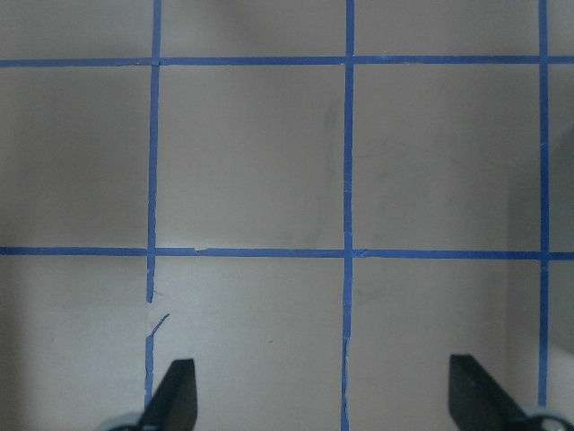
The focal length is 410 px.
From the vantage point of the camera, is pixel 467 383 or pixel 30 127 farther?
pixel 30 127

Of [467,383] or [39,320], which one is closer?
[467,383]

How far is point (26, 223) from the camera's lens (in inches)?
20.85

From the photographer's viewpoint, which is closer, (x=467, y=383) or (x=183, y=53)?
(x=467, y=383)

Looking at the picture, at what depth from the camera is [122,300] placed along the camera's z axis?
52.4cm

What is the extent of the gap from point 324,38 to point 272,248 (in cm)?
27.1

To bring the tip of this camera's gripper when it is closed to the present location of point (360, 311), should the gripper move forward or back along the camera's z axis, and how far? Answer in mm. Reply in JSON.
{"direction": "forward", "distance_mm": 353}

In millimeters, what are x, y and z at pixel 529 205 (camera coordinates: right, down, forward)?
(290, -9, 506)

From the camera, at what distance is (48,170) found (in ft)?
1.737

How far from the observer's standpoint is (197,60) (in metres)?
0.524

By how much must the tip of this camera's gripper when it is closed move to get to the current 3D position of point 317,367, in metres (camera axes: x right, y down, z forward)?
(0.020, 0.132, 0.354)

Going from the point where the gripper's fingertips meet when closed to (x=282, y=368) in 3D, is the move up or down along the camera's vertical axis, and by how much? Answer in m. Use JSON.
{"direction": "down", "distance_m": 0.134}

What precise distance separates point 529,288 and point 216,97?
1.487 feet

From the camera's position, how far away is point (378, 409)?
510mm

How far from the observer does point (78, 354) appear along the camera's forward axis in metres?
0.525

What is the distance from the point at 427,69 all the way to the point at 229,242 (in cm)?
32.7

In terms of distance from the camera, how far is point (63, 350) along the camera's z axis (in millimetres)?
526

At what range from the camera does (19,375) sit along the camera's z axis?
1.732ft

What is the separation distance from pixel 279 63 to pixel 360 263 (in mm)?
270

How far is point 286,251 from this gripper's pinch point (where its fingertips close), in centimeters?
35.8

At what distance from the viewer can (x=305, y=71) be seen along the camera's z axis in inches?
20.42

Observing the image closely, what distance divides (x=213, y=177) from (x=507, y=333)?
16.16 inches

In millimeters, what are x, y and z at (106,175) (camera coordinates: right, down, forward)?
(-237, -47, 527)

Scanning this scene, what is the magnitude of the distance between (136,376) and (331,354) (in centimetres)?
24.7

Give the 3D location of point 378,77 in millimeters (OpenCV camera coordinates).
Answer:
(106, -168, 515)
